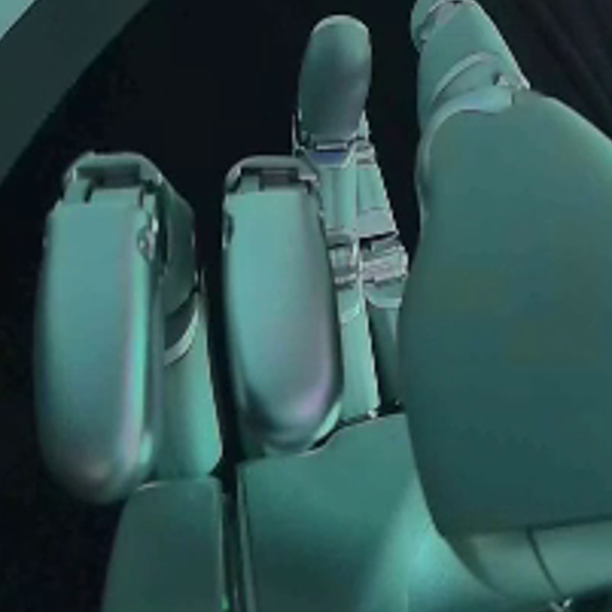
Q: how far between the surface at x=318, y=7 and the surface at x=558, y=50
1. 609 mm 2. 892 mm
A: 1.
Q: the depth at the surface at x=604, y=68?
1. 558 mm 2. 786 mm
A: 2.
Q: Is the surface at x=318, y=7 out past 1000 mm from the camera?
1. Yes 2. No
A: 2.
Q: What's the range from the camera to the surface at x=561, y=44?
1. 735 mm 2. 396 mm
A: 1.
